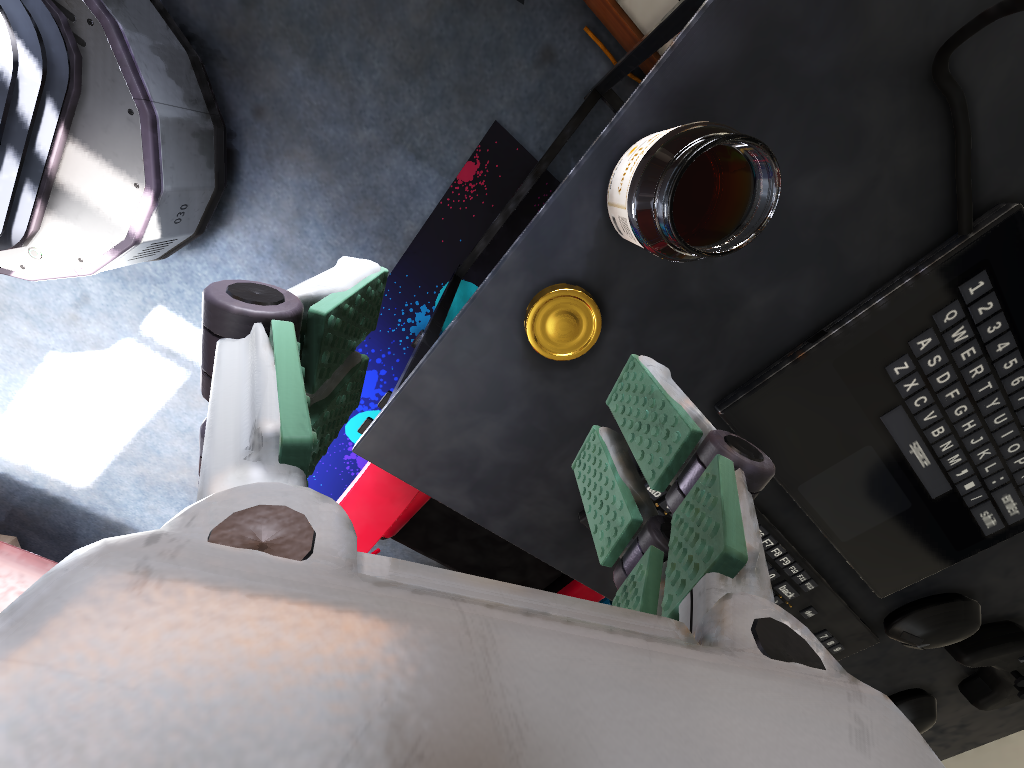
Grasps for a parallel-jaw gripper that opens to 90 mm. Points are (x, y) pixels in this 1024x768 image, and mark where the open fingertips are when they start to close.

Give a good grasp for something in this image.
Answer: [[515, 341], [609, 300]]

